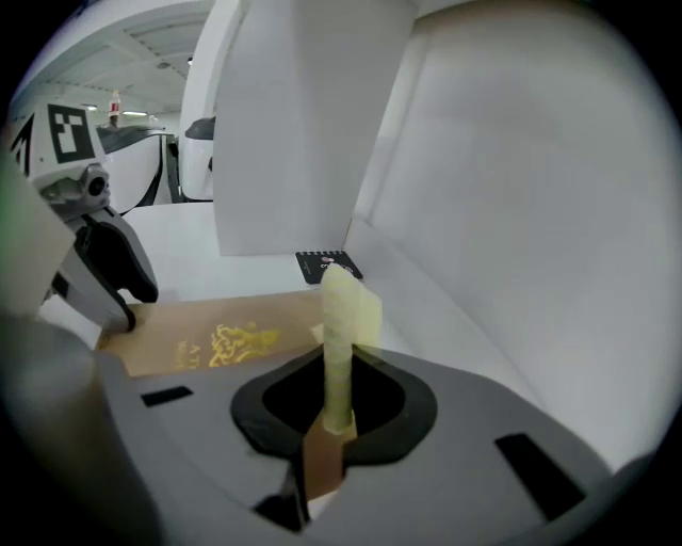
### Could you estimate how far the cloth at column 341, row 320 is from the camera, in centimetres?
9.2 cm

### Camera distance of the spot at column 415, row 201, in centimetres?
21.6 cm

### Tell me the distance from the viewpoint to the spot at column 369, row 134. In centimetres, please.
20.6 cm

### What distance separates the spot at column 415, row 201 from the cloth at column 341, row 320, in centimetres?
21.0 cm

### How far back from the lens is the cover at column 212, row 336, in centimetres?
9.8 cm

